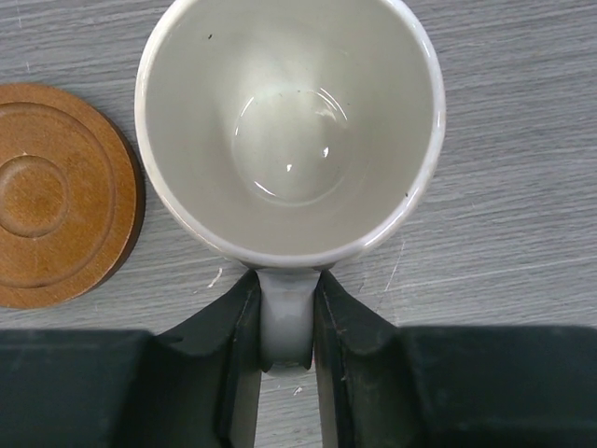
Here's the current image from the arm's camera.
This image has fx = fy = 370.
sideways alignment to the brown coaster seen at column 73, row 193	left 11 centimeters
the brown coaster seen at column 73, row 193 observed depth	18 centimeters
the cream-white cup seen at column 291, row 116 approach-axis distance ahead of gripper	6 centimeters
